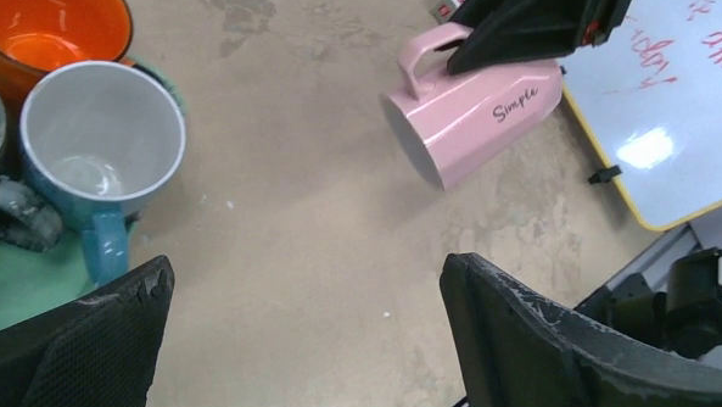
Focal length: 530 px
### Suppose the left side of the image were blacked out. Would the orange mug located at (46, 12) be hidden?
Yes.

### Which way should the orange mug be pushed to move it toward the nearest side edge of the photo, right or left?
Left.

